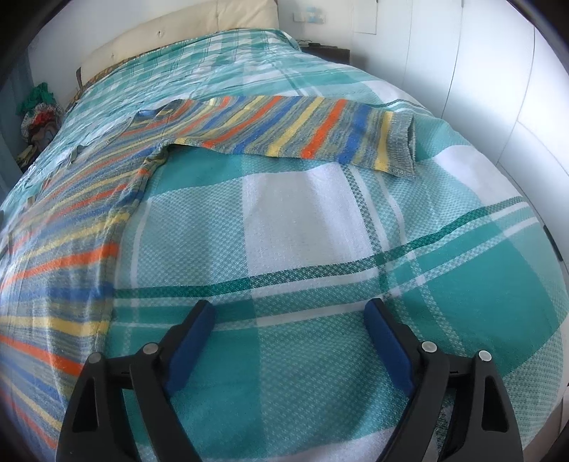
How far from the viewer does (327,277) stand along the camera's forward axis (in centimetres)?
10.1

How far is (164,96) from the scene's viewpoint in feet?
1.13

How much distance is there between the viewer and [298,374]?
77 mm

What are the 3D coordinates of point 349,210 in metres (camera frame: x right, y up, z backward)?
(0.035, 0.019, -0.118)

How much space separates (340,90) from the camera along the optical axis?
22.1cm

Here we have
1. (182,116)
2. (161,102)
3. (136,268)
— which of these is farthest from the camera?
(161,102)

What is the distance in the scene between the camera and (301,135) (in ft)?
0.55

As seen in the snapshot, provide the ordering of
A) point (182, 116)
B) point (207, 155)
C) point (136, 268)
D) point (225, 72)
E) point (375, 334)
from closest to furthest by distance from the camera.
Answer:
point (375, 334), point (136, 268), point (207, 155), point (182, 116), point (225, 72)

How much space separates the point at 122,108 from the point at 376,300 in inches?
29.16

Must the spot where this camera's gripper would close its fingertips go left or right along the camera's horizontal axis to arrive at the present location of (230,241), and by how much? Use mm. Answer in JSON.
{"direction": "left", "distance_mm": 30}

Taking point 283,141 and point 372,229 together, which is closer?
point 372,229

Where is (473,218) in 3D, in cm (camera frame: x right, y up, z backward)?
(11.4, 1.6, -9.7)

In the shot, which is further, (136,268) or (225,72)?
(225,72)

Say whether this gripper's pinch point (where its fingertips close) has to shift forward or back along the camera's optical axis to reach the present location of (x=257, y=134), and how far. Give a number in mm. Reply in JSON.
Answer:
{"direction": "forward", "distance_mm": 46}

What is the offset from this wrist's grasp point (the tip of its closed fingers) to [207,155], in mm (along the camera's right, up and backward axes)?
(-67, 110, -34)

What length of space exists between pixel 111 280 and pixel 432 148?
26.2cm

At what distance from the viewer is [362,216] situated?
0.12m

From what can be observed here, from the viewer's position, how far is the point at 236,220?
118 millimetres

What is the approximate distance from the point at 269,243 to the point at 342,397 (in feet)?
0.26

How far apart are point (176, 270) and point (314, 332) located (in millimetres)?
74

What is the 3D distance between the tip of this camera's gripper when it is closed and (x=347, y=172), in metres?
0.09

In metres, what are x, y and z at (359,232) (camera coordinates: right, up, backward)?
(0.038, 0.006, -0.111)

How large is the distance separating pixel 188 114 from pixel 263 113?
0.12m

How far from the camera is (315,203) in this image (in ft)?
0.40

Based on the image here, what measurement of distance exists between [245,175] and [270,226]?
4.9 centimetres

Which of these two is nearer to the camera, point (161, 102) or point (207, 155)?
point (207, 155)

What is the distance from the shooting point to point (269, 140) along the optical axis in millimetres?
167
